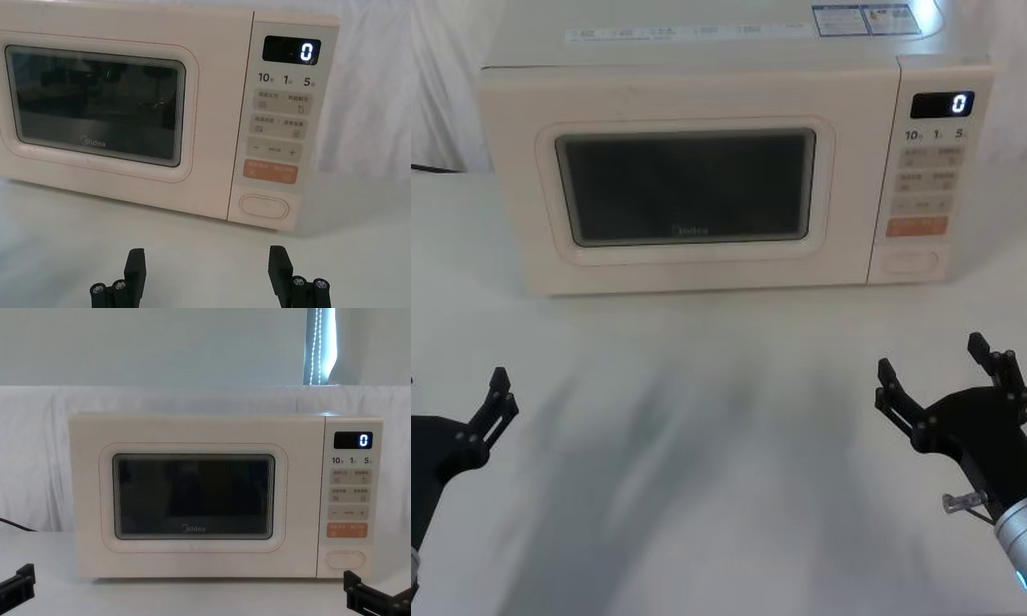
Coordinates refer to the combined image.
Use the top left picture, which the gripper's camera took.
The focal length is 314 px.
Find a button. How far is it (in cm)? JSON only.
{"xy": [264, 206], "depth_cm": 37.0}
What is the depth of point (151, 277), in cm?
31.3
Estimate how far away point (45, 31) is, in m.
0.347
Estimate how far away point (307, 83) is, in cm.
31.0
